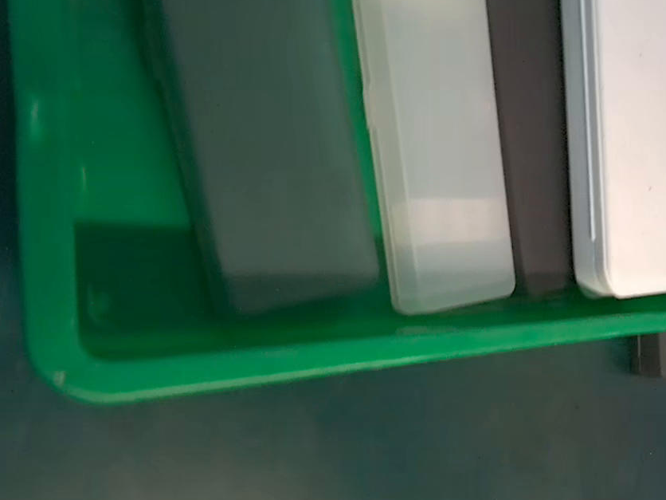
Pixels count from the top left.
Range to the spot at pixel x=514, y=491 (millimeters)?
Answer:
310 millimeters
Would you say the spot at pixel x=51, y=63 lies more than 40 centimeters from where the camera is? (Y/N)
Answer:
N
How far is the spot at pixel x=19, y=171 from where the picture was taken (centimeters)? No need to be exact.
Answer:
16 centimeters
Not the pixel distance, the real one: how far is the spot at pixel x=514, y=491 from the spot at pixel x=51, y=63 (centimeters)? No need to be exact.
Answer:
30 centimeters
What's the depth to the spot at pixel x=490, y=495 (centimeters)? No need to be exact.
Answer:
30 centimeters
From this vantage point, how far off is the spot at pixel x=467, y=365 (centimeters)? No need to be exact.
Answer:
30 centimeters
